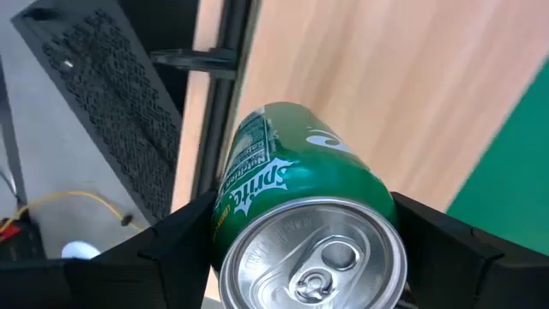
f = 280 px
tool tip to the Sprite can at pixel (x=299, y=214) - 4 centimeters
